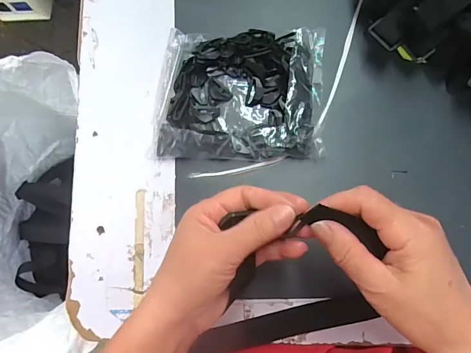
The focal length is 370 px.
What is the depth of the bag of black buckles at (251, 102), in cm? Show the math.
Edges: (158, 94), (321, 94)
Physical size ≈ 17.0 cm
Size in pixels = 321 − 158 = 163 px
Distance = focal length × physical size / size in pixels = 370 × 17.0 / 163 = 38.6 cm
